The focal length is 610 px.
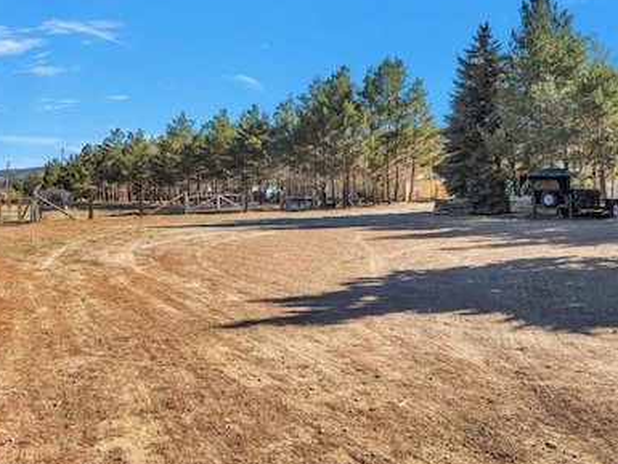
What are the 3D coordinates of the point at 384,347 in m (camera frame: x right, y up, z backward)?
(0.78, -1.18, -6.36)

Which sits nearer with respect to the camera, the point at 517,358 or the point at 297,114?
the point at 517,358

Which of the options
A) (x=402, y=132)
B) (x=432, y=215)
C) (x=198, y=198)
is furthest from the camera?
(x=402, y=132)

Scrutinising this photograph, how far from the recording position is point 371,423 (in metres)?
4.40

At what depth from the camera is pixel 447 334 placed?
22.6 feet

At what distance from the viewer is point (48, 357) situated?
6.02m

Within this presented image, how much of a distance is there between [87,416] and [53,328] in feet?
10.1

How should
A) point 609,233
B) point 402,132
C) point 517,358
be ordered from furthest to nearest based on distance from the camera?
point 402,132 > point 609,233 > point 517,358

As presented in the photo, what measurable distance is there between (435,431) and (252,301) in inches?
193

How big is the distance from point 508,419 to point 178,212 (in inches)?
1412

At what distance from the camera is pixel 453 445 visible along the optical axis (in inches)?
159

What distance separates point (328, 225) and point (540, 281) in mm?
14410

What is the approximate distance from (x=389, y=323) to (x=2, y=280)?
23.8ft

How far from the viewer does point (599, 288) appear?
31.6 feet

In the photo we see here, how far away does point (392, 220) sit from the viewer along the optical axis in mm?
27362

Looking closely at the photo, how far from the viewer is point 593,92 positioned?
92.2 ft

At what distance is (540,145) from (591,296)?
75.4ft

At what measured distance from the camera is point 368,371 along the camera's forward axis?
557 cm

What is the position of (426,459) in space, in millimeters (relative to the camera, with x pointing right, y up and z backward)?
(718, -1389, -3828)

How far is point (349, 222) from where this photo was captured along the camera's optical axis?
26.2m

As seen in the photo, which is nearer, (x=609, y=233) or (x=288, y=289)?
(x=288, y=289)

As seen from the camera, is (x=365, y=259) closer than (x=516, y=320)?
No

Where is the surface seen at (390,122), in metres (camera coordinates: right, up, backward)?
(6.30, 8.42, -46.24)
